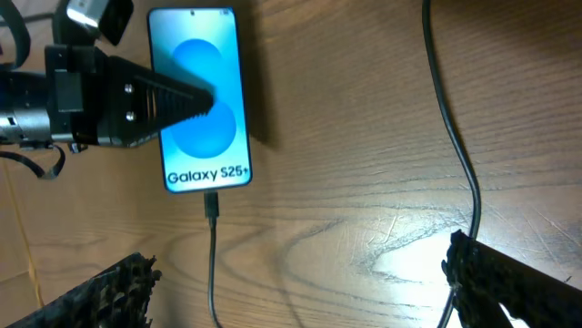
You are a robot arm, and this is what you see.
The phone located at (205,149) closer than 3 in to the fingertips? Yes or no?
no

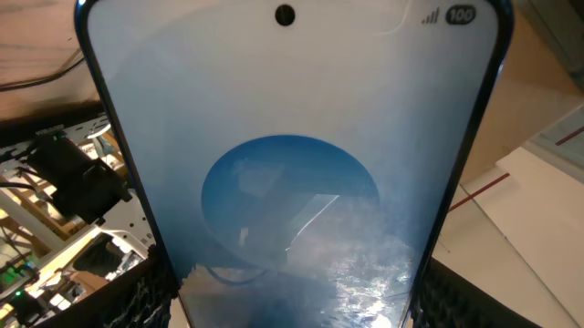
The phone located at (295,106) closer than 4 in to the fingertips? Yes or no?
yes

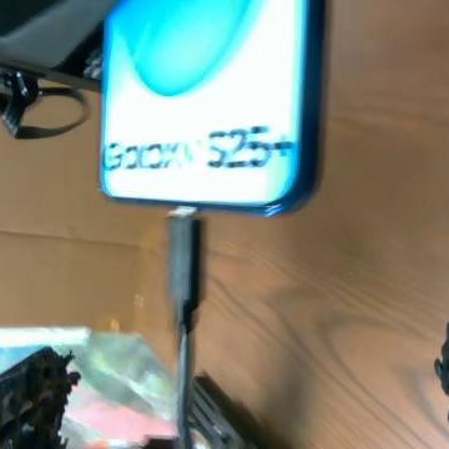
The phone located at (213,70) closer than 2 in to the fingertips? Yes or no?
no

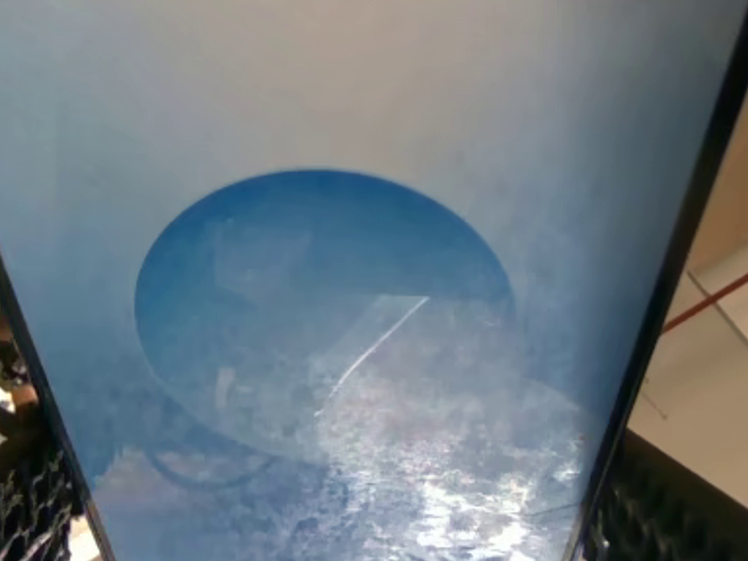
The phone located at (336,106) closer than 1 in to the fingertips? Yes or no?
no

